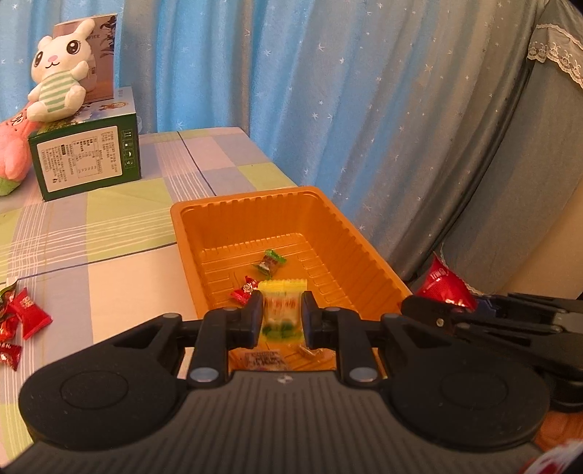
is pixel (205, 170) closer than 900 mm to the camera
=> Yes
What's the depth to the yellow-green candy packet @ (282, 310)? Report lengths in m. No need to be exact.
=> 0.15 m
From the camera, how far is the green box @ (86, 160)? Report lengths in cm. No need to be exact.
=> 36 cm
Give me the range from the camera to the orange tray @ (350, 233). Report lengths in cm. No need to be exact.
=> 34 cm
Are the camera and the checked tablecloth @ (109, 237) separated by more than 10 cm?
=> Yes
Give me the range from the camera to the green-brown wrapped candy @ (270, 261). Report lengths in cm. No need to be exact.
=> 35 cm
